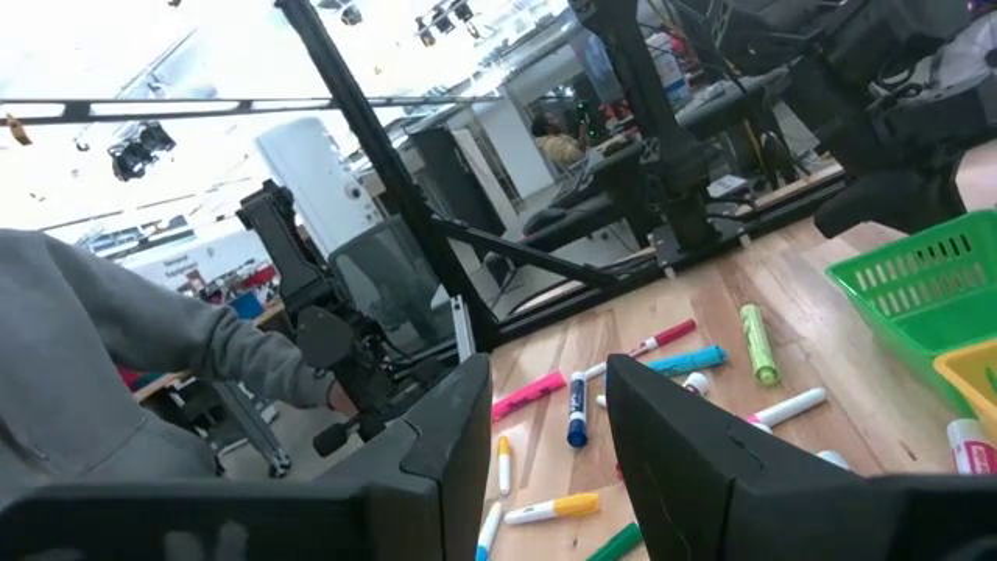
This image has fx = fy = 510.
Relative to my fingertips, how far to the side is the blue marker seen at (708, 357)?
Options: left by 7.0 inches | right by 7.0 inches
right by 7.0 inches

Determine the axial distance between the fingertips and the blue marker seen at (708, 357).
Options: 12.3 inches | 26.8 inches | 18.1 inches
12.3 inches

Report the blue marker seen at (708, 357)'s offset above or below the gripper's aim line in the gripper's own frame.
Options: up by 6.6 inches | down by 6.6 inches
down by 6.6 inches

